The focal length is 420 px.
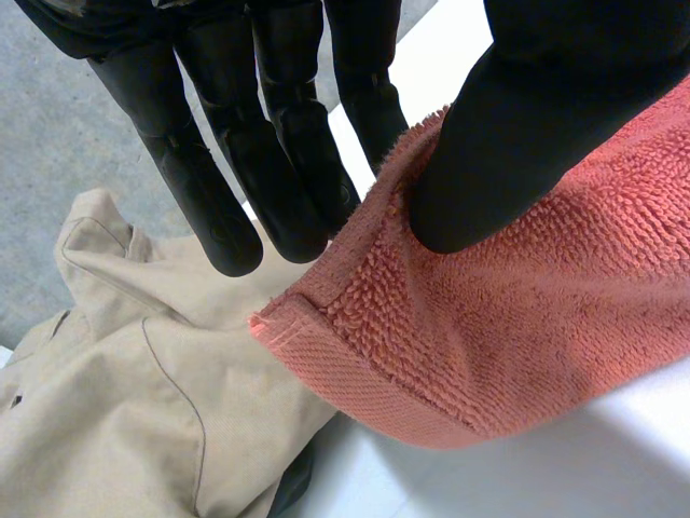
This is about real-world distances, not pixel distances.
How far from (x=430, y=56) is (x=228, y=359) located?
49.1 cm

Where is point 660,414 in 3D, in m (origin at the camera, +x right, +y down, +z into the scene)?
(0.117, 0.056, 0.155)

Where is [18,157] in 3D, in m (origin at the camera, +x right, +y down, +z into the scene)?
(-0.415, -0.134, 0.532)

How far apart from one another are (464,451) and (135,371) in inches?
6.25

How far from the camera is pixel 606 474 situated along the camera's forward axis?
153mm

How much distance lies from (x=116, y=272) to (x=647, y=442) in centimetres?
24.9

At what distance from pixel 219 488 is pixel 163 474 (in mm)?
27

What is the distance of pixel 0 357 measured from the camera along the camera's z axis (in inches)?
21.95

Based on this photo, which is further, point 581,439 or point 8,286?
point 8,286

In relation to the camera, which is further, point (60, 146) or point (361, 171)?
point (60, 146)

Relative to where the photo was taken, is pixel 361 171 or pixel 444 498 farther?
pixel 361 171

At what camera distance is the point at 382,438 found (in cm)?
22.1

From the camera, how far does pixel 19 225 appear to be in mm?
554

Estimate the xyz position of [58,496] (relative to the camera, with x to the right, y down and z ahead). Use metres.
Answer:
(-0.141, 0.115, 0.207)

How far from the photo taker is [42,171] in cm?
54.7

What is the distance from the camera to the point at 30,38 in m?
0.502

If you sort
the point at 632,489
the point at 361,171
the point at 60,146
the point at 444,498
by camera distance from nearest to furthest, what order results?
the point at 632,489
the point at 444,498
the point at 361,171
the point at 60,146

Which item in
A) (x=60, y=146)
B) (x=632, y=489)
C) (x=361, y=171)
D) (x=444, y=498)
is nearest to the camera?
(x=632, y=489)

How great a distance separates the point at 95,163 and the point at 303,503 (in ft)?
1.762

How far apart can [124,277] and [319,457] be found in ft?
0.475

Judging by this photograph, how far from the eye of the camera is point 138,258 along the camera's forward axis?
27.1 cm

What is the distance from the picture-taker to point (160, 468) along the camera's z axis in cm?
19.2

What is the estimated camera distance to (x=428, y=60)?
53.8cm
